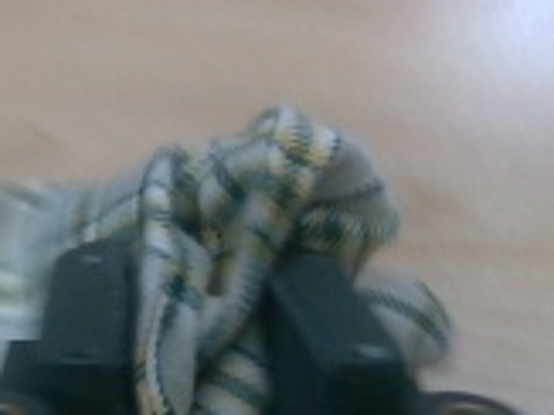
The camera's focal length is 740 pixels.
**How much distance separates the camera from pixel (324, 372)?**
7.6 cm

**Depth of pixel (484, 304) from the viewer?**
14.4 cm

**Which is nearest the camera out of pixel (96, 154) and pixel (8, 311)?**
pixel (8, 311)

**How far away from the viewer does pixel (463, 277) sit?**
14.7 cm

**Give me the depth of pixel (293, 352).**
8.5 cm

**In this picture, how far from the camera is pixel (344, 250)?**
11.3 cm

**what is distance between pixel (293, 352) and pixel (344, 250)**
3.0 cm

